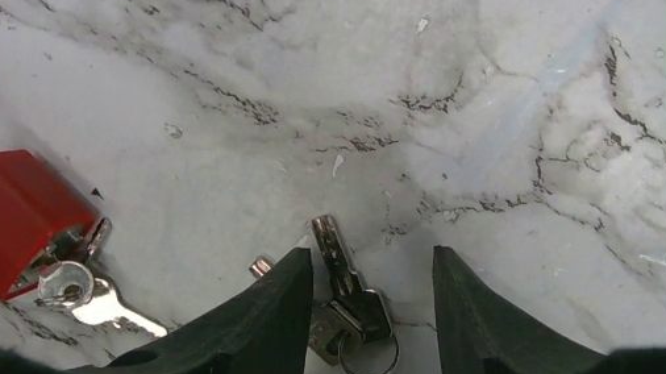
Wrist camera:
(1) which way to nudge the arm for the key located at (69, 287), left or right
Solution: Going by the photo, left.
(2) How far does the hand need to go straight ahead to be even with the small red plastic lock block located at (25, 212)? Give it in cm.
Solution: That'd be 0.8 cm.
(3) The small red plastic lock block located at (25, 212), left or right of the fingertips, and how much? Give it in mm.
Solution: Estimate: 98 mm left.
